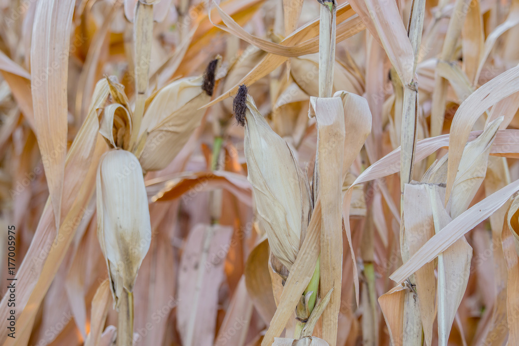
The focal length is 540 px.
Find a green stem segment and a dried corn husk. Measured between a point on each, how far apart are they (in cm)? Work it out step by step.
Green stem segment: at (311, 300), depth ≈ 65.3 cm
Dried corn husk: at (275, 184), depth ≈ 63.8 cm
Difference in the image plane ≈ 14.8 cm
Depth difference = 65.3 - 63.8 = 1.5 cm
Straight-line distance = √(difference in the image plane² + depth difference²) = √(14.8² + 1.5²) = 14.9 cm
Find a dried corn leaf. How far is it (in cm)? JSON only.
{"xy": [260, 281], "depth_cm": 90.2}
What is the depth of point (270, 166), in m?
0.640
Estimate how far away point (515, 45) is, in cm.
128.3
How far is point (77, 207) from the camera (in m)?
0.812
